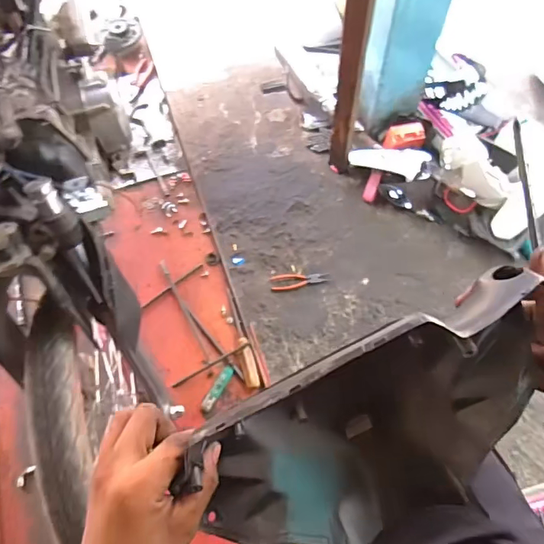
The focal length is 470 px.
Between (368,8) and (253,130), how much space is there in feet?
2.672

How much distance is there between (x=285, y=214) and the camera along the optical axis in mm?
1679

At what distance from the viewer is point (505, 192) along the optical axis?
156.1 cm

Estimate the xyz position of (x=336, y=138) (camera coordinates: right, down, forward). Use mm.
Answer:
(226, -470, 1624)

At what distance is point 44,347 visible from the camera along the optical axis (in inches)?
21.78

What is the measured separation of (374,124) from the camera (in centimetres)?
171.0

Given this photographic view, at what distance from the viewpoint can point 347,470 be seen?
411 mm

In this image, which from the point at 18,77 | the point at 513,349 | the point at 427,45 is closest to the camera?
the point at 513,349

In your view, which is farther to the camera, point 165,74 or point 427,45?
point 165,74

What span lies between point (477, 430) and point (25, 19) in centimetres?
95.5

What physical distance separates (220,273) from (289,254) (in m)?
0.545

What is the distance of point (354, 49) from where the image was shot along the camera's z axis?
4.163 ft

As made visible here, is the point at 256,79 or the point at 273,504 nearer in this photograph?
the point at 273,504

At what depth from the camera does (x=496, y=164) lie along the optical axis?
5.263 feet

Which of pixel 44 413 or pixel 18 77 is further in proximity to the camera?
pixel 18 77

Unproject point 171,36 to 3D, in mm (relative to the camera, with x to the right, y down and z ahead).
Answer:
(-494, -1155, 2241)

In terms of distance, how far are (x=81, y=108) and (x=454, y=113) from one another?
131.4 centimetres

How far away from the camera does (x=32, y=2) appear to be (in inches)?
32.73

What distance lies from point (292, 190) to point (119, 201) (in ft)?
2.400

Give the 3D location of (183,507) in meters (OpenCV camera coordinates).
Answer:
(-0.060, 0.160, 0.321)

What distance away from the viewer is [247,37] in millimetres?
2333

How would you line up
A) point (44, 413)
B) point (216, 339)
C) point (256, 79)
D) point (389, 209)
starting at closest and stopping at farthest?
point (44, 413) < point (216, 339) < point (389, 209) < point (256, 79)

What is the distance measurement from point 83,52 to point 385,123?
3.525 feet
